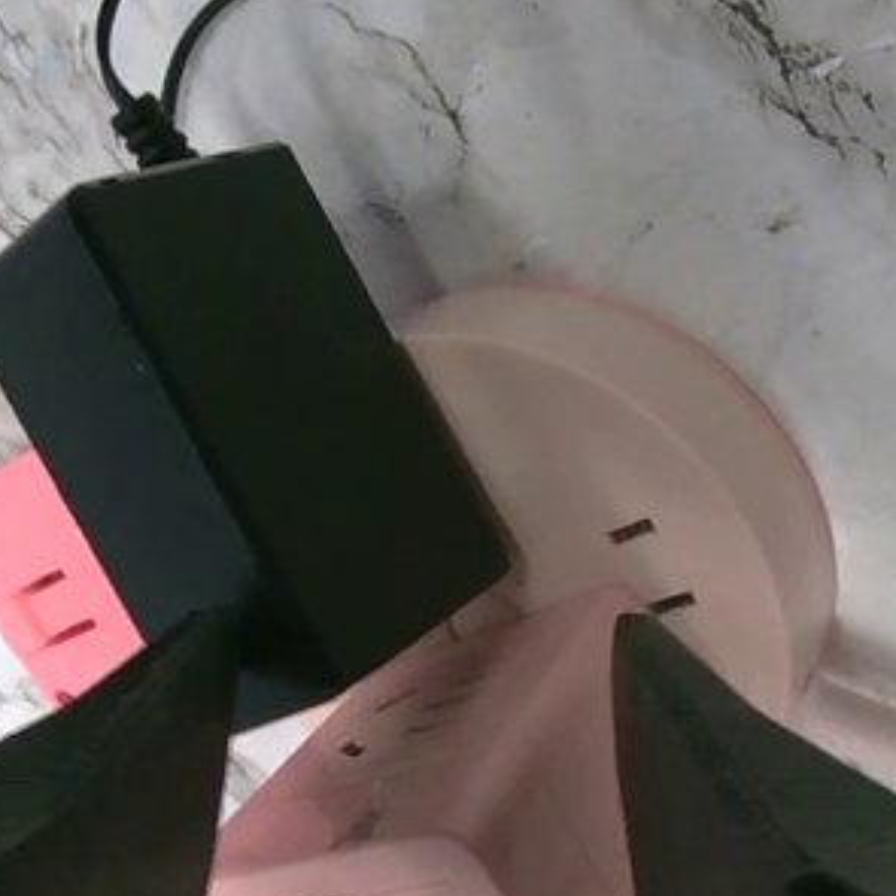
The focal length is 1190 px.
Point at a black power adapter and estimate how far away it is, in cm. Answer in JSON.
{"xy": [241, 438], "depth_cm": 14.8}
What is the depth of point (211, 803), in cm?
12.6
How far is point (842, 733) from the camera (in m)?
0.203
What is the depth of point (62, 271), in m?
0.145
